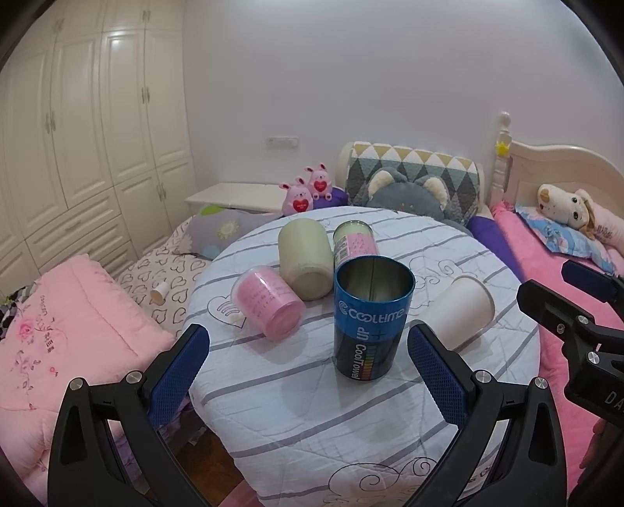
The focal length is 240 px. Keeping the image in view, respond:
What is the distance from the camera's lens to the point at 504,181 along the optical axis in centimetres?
89.5

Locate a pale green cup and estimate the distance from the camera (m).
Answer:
[306,257], 0.298 m

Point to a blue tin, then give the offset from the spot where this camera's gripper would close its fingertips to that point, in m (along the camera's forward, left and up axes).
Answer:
(371, 316), offset (0.034, -0.046, -0.008)

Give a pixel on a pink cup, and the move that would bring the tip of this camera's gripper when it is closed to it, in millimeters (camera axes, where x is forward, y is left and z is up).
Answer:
(269, 306), offset (109, 38, -16)

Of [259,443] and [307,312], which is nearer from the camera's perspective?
[259,443]

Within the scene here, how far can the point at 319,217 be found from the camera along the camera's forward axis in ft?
1.760

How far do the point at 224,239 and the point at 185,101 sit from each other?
4.744 feet

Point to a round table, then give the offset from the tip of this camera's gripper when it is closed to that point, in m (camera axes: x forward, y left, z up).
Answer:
(296, 421), offset (0.047, 0.009, -0.112)

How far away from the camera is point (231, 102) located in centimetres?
140.8

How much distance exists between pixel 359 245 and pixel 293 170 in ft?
4.328

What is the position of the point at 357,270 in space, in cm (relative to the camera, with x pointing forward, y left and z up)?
(21.2, -4.5, -1.3)

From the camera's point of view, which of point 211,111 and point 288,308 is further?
point 211,111

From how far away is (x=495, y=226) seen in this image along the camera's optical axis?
77.3cm

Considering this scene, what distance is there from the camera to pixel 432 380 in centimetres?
7.9

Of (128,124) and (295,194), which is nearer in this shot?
(295,194)

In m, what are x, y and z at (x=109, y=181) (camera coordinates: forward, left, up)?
(1.192, 1.379, 0.525)

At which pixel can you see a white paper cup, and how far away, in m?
(461, 312), 0.204 m

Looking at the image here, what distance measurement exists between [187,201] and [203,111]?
2.498 feet

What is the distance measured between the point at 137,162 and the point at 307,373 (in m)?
1.893

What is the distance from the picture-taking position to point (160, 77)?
4.051ft

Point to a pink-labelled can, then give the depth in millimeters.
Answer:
(355, 243), 313 millimeters

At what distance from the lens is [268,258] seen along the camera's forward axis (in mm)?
402

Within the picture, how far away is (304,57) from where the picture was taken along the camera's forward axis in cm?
105.7
